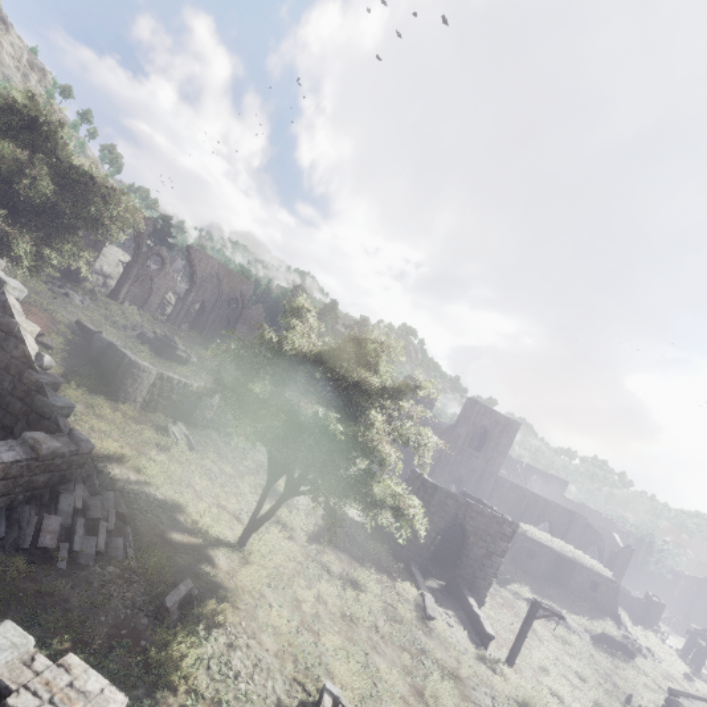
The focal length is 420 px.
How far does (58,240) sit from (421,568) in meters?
24.9

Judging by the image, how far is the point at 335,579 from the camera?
17.9 meters

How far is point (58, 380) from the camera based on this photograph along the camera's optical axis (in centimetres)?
1223

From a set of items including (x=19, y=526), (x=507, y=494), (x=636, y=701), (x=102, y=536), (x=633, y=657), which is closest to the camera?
(x=19, y=526)

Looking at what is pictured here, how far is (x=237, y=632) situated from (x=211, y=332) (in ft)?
154

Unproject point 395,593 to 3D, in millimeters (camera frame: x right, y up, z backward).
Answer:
(1804, -10755, -18657)

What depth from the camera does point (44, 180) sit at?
48.7 ft

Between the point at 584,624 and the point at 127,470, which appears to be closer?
the point at 127,470

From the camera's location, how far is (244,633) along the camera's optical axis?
11.4 m

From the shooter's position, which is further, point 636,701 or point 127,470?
point 636,701

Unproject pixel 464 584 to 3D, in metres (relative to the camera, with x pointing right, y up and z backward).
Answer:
(6.24, -13.27, -24.21)

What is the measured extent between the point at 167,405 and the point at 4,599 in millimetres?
15886

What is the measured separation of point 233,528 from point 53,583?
26.4ft

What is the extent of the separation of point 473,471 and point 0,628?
4373 cm

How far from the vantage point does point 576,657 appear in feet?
88.3

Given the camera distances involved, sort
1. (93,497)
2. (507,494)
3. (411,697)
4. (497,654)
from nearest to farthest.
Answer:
(93,497) → (411,697) → (497,654) → (507,494)

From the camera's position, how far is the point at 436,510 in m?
24.7

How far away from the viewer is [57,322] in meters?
26.2

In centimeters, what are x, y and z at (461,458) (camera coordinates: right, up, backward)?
(1126, -1129, -4537)

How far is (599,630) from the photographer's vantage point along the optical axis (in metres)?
31.0

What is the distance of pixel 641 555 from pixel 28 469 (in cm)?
9727

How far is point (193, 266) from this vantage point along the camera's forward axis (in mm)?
49837

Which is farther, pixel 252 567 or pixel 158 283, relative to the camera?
pixel 158 283
